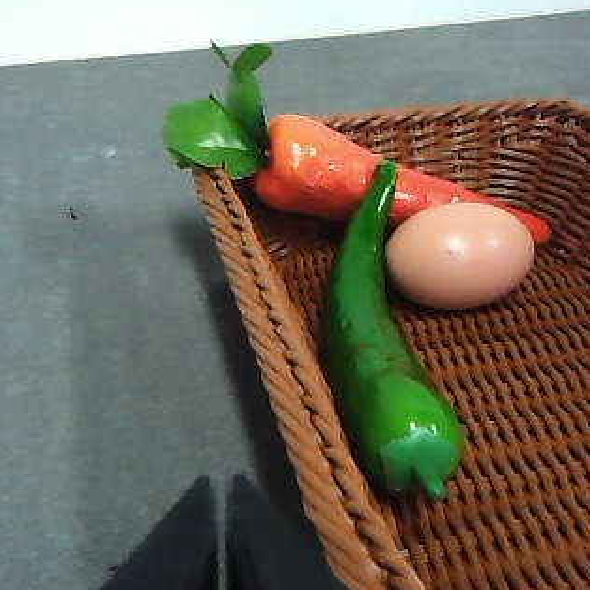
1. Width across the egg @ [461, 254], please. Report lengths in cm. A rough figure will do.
6 centimeters.
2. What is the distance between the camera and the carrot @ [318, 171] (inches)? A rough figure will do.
14 inches.
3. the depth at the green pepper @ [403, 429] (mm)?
254 millimeters.
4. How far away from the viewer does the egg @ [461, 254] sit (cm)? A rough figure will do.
34 centimeters.
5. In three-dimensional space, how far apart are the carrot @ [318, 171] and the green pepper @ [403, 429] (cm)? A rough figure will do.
15 centimeters.
